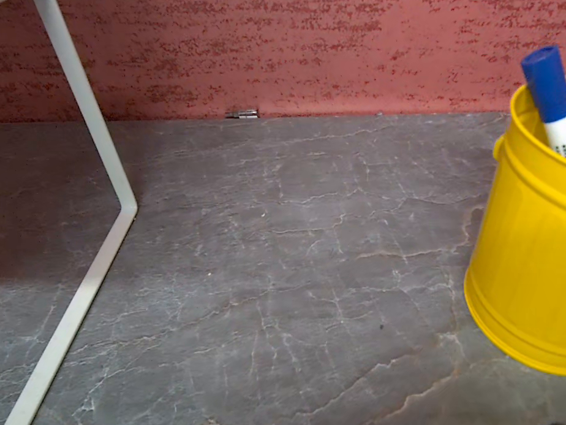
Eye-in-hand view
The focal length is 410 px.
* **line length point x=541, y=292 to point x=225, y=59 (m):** 0.36
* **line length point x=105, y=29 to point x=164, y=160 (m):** 0.15
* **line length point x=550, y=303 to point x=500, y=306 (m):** 0.03
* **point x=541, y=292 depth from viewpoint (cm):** 18
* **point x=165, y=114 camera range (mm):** 481
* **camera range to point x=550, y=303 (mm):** 182
